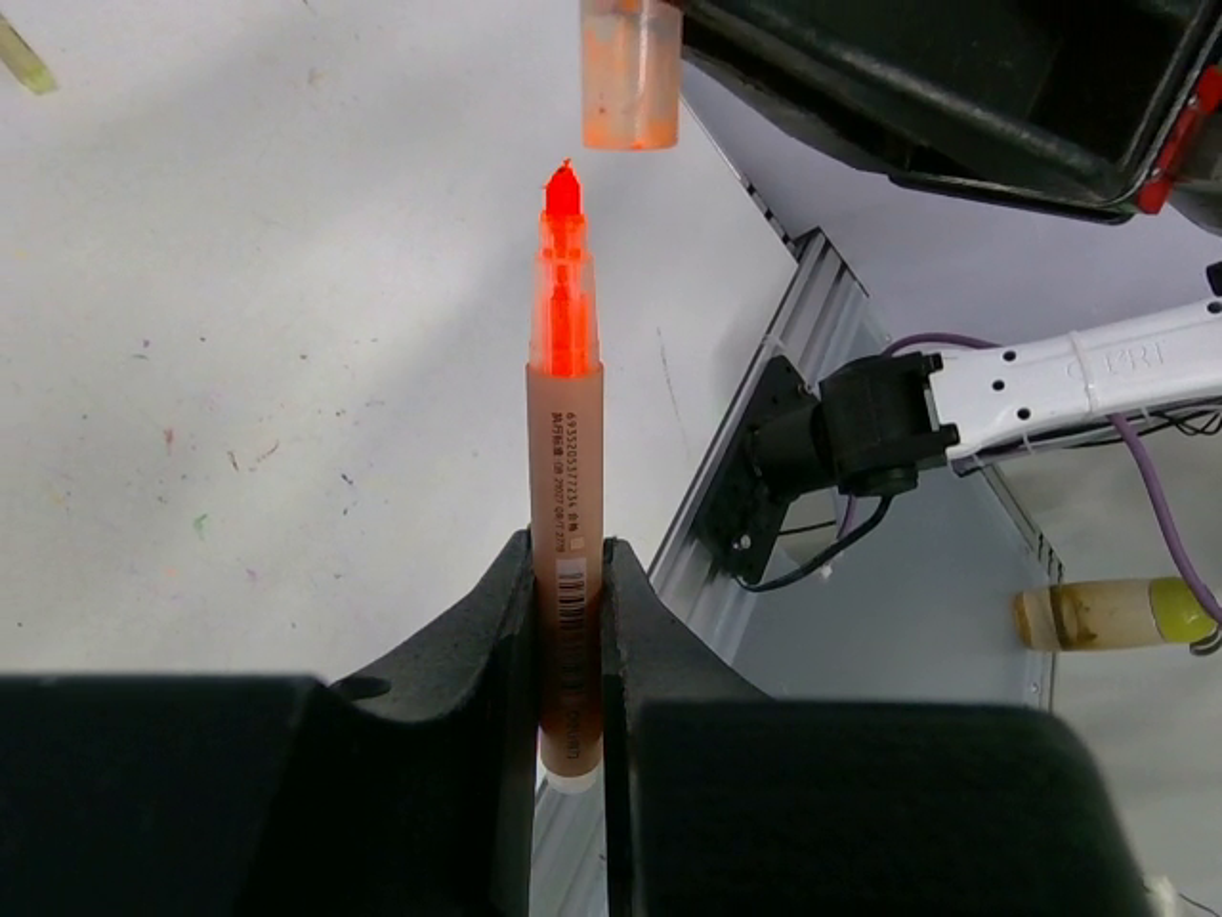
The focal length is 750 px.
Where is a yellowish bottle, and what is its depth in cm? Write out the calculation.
Position in the image: (1114, 612)
Opposite edges: (1112, 580), (1116, 647)
Span in the image = √((1116 - 1112)² + (647 - 580)²) = 67 px
Actual span ≈ 6.9 cm
Distance = focal length · actual span / span in the image = 750 · 6.9 / 67 = 77.2 cm
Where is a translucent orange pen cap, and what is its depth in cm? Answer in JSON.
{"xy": [631, 37], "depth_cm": 8.4}
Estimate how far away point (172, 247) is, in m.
0.336
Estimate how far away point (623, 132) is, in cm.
8.9
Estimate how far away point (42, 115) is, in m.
0.314
